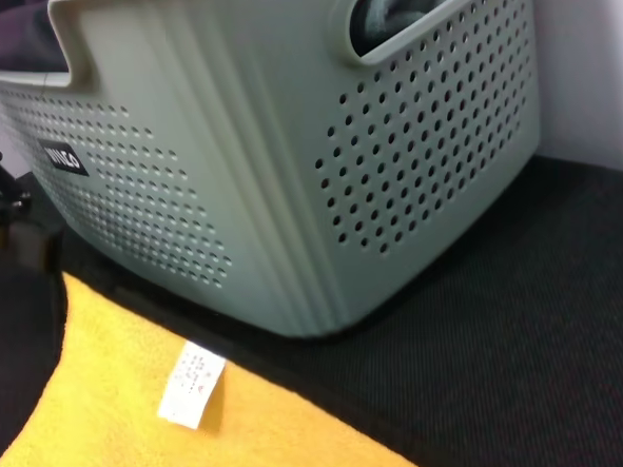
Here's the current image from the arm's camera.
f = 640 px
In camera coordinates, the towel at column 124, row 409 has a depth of 31.9 cm.
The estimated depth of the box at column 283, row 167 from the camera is 26.3 cm.
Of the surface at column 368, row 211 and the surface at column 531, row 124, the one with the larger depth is the surface at column 531, row 124.
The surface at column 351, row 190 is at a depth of 28.8 cm.
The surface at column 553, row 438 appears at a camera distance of 24.0 cm.
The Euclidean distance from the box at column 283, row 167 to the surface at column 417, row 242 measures 9.9 cm.
